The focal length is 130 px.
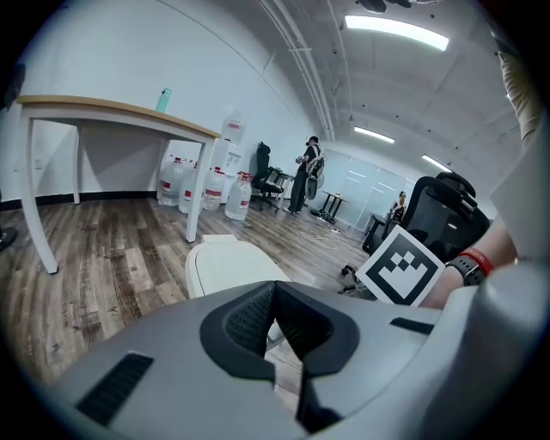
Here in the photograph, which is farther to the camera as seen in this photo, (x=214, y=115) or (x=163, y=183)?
(x=214, y=115)

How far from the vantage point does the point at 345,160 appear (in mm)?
5118

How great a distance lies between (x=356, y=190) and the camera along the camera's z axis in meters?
5.052

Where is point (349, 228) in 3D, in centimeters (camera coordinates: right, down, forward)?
(271.3, 36.3, 437.6)

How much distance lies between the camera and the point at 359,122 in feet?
13.268

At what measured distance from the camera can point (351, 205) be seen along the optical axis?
5191 mm

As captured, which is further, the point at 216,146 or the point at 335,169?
the point at 335,169

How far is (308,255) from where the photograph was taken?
148.0 cm

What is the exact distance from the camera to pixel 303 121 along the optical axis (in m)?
3.556

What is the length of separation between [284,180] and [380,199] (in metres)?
4.364

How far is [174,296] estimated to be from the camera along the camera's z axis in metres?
0.515

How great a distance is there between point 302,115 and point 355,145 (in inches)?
124.36

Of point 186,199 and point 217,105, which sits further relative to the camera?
point 217,105

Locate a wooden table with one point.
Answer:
[112,112]

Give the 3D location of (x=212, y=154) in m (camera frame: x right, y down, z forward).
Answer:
(-0.966, -0.998, 1.803)

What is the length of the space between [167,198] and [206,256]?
5.037 feet

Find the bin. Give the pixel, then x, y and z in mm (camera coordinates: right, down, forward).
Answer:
(225, 265), at (-119, 114, 295)

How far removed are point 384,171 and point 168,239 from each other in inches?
275.33

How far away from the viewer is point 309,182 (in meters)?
3.047
